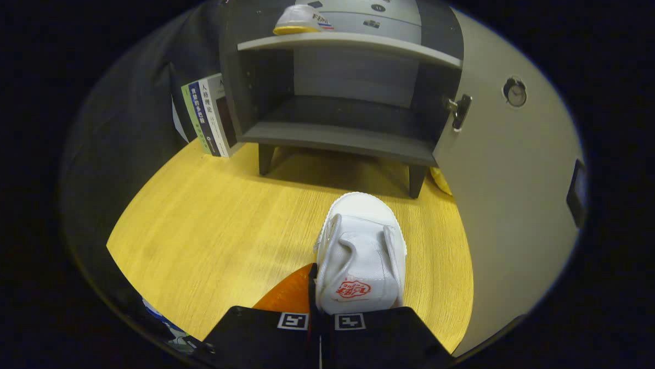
- Kindly provide the distance between the open cabinet @ (348,72) and the spot at (314,211). Give it in inches. Round it. Number only.
= 17
- what is the distance from camera to the spot at (314,211) minus the distance to the spot at (336,139)
Give it in inches. Round it. Number only.
= 2
- Is the spot at (212,288) at a shallower depth than the open cabinet @ (348,72)? Reply YES or NO.
= YES
- The spot at (237,221) vs the spot at (467,131): is the first one farther from the camera? Reply YES or NO.
= YES
- Tell me how far it is between the spot at (212,288) and the spot at (283,190). Give it in inches. Round it. Number only.
= 10
- Has the spot at (283,190) got more than 6.1in of space between it and the camera? Reply YES or NO.
= YES
- i need the depth for the spot at (464,221)
Give it in inches. Round it. Number only.
= 6
- How far off is the spot at (237,221) from the spot at (336,139) in inches? Round it. Number only.
= 9
